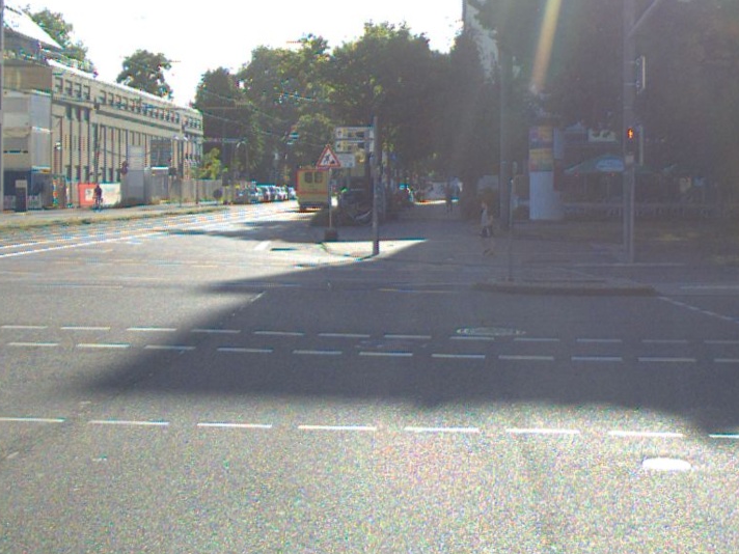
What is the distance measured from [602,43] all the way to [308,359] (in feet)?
110

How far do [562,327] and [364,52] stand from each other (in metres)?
59.8

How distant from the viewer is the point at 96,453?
1017cm

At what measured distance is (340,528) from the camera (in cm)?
803

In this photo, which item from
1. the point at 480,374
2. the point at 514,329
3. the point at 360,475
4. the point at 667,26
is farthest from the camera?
the point at 667,26

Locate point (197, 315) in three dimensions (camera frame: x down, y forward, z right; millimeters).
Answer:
(433, 20072, -2018)

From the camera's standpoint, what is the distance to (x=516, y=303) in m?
22.6

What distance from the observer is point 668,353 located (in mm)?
16620

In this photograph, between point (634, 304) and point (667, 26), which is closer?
point (634, 304)

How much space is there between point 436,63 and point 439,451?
225ft

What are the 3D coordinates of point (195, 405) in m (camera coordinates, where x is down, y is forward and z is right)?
(0.89, 12.49, -1.27)

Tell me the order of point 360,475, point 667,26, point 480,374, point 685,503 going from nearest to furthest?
1. point 685,503
2. point 360,475
3. point 480,374
4. point 667,26

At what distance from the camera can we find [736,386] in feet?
46.1

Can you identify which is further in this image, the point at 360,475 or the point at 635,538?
the point at 360,475

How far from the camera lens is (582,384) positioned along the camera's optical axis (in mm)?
14013

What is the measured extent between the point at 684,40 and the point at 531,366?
2985 cm

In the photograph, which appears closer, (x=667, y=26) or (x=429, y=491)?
(x=429, y=491)

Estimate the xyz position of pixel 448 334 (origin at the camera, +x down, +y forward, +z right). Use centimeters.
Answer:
(60, 1857, 88)

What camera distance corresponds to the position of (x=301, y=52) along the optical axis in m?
78.3

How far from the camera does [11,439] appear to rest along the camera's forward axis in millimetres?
10674

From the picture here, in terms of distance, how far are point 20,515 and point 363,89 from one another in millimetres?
69726

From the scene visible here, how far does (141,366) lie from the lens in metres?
14.9

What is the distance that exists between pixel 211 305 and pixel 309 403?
361 inches
